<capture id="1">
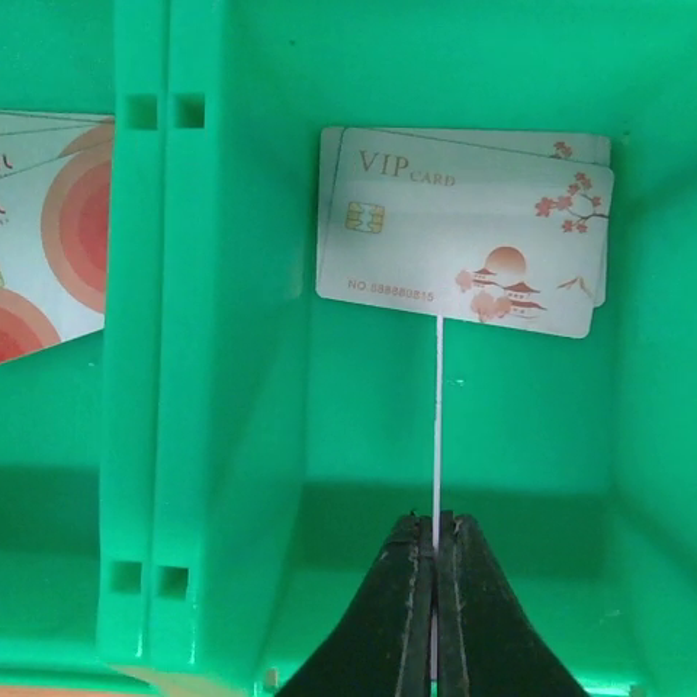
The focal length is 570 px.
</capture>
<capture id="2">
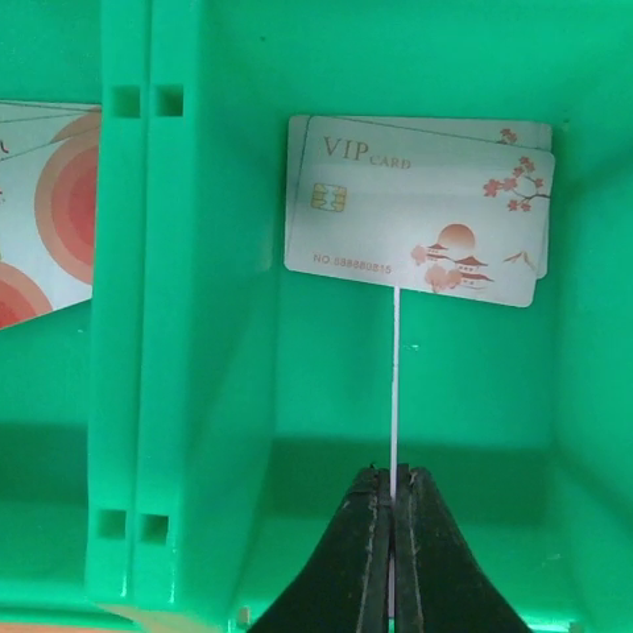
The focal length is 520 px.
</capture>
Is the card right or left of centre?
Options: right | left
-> right
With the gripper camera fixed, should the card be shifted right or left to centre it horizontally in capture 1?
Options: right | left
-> left
